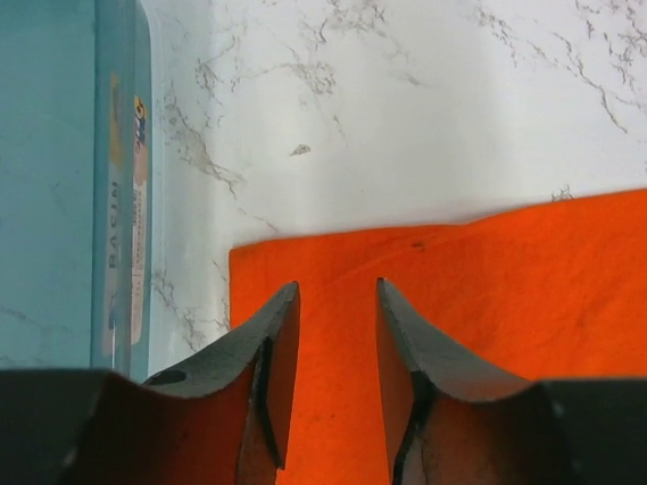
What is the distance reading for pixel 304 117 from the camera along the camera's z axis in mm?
258

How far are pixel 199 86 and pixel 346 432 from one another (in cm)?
21.6

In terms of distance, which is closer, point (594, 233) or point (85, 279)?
point (594, 233)

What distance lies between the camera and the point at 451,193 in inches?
9.85

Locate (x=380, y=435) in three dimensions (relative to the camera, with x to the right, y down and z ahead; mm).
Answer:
(32, 107, 247)

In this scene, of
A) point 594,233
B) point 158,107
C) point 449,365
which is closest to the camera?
point 449,365

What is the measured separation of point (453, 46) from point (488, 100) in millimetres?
38

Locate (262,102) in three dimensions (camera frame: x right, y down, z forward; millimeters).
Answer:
(-36, -81, 260)

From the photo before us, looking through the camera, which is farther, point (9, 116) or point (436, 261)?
point (9, 116)

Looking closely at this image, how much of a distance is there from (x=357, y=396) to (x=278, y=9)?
0.750 feet

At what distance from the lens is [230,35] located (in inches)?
10.30

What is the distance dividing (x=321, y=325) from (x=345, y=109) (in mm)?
124

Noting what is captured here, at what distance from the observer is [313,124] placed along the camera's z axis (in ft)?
0.844

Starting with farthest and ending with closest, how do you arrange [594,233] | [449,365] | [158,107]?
1. [158,107]
2. [594,233]
3. [449,365]

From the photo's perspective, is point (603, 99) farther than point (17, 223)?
No

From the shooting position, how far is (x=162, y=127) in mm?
264

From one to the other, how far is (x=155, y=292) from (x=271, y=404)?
0.640ft

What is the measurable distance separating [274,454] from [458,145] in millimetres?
203

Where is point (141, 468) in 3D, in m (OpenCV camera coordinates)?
(-0.017, 0.021, 0.042)

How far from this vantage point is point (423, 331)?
0.099 m

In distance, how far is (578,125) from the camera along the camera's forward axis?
0.804 feet

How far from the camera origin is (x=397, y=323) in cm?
10.4

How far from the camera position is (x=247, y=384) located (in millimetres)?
73
